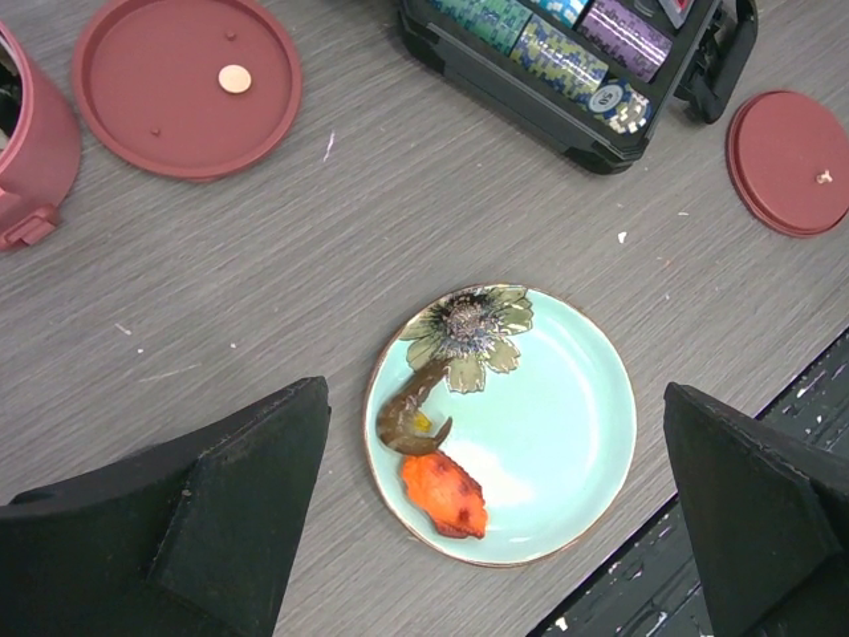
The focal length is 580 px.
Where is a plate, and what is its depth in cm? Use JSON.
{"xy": [537, 404], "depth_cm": 43.0}
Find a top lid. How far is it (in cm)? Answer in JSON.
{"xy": [186, 78], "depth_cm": 39.7}
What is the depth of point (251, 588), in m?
0.10
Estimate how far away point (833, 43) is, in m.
0.58
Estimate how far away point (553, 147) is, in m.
0.47
